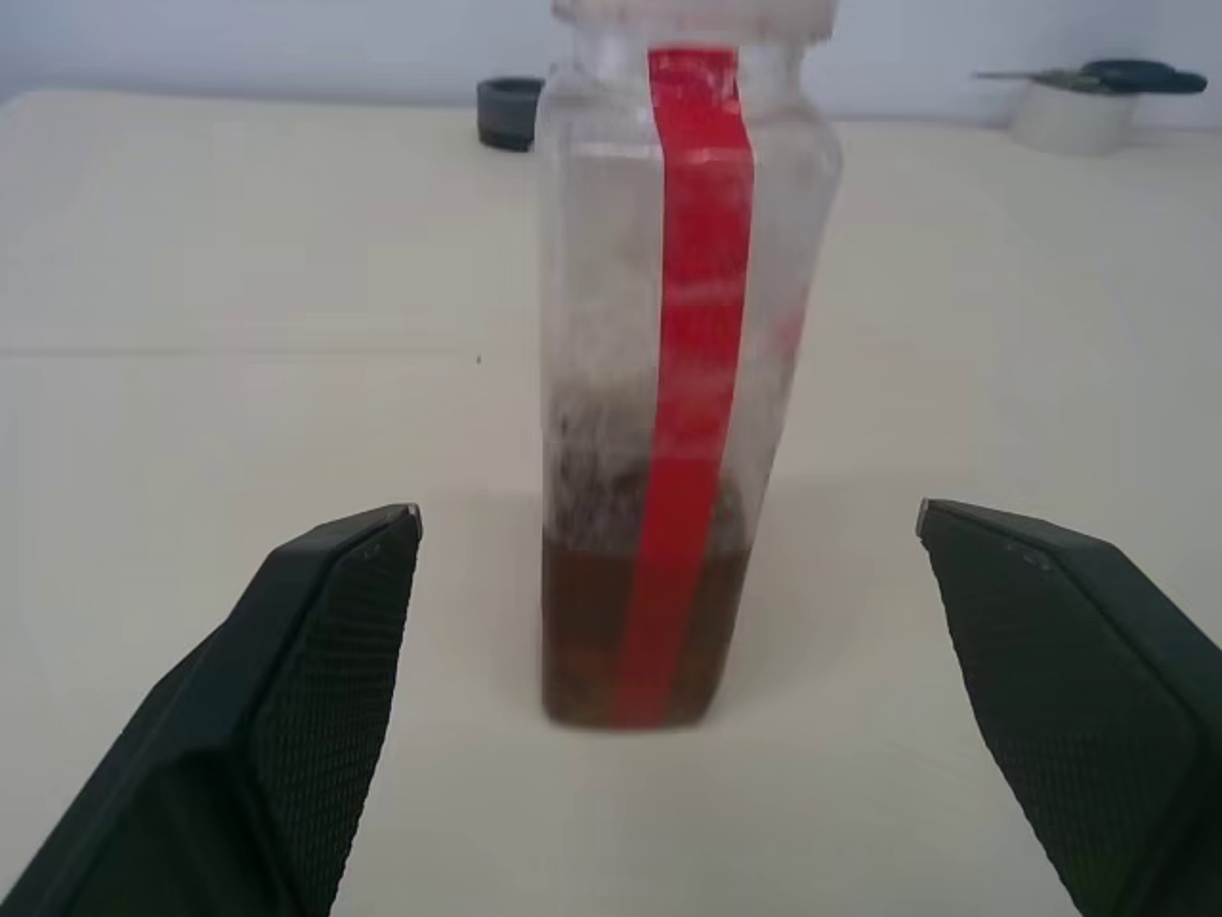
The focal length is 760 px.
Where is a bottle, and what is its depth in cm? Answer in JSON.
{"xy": [684, 148], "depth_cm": 11.1}
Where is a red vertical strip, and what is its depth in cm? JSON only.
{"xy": [694, 81], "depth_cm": 11.1}
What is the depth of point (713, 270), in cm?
12.1
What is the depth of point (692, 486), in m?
0.144
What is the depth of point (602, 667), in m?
0.169
